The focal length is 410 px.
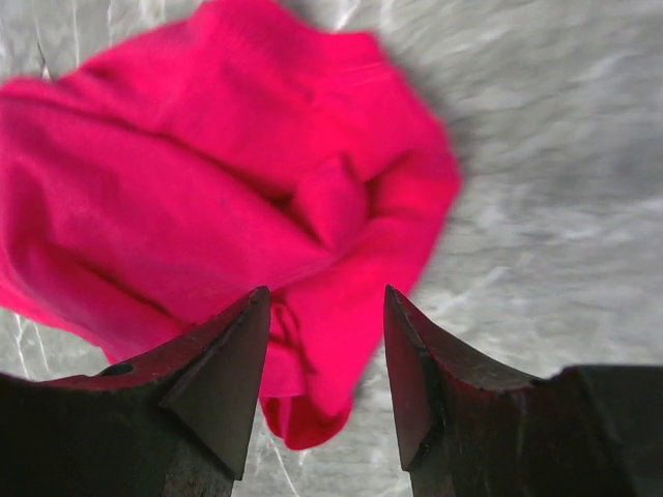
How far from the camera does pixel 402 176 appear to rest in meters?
0.200

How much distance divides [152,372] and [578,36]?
0.197 metres

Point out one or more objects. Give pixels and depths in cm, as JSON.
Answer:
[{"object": "shirt", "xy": [207, 207], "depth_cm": 20.3}]

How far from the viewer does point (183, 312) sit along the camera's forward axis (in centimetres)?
24.4

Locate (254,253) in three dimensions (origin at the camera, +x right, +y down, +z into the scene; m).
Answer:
(-0.043, 0.003, 0.205)

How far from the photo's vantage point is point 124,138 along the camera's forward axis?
0.207 meters

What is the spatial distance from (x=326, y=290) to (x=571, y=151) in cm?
14.1

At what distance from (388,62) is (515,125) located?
6.5cm

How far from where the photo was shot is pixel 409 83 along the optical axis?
0.194 meters

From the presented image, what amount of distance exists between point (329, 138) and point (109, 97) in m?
0.119

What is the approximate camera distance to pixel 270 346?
25.2cm

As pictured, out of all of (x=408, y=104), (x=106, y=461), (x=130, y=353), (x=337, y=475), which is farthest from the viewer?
(x=337, y=475)

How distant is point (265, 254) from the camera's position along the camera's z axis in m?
0.204

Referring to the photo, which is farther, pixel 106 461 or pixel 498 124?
pixel 498 124

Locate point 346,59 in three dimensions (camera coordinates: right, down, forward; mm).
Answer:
(3, -88, 190)

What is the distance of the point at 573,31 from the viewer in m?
0.168

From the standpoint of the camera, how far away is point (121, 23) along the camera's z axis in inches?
8.85
